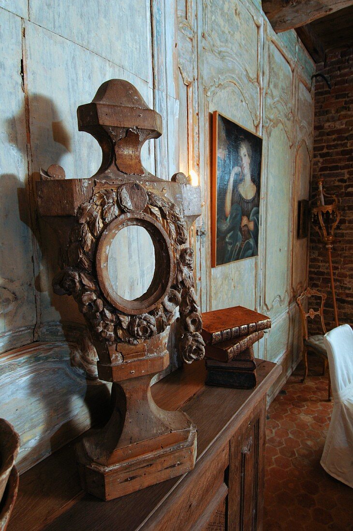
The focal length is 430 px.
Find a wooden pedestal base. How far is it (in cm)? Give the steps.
Pixel: (136, 444)
Edge pixels: (83, 487), (182, 412)
Size in pixels = √((182 − 83)² + (487 − 412)²) = 124 px
Physical size ≈ 24.6 cm
Depth = focal length × physical size ÷ size in pixels = 430 × 24.6 ÷ 124 = 85.3 cm
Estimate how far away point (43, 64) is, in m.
0.896
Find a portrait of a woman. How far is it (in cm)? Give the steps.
Pixel: (237, 192)
Edge pixels: (237, 126), (237, 259)
Size in pixels = 259 − 126 = 133 px
Physical size ≈ 63.9 cm
Depth = focal length × physical size ÷ size in pixels = 430 × 63.9 ÷ 133 = 206.6 cm
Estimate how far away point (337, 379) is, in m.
1.974
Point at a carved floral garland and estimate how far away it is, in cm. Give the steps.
Pixel: (92, 292)
Edge pixels: (83, 203), (188, 362)
Size in pixels = √((188 − 83)² + (362 − 203)²) = 191 px
Physical size ≈ 35.3 cm
Depth = focal length × physical size ÷ size in pixels = 430 × 35.3 ÷ 191 = 79.5 cm
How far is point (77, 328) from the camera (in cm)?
98.6
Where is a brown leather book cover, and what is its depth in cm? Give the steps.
Pixel: (231, 324)
Edge pixels: (202, 328), (269, 318)
Size in pixels = √((269 − 202)² + (328 − 318)²) = 68 px
Physical size ≈ 19.8 cm
Depth = focal length × physical size ÷ size in pixels = 430 × 19.8 ÷ 68 = 125.2 cm
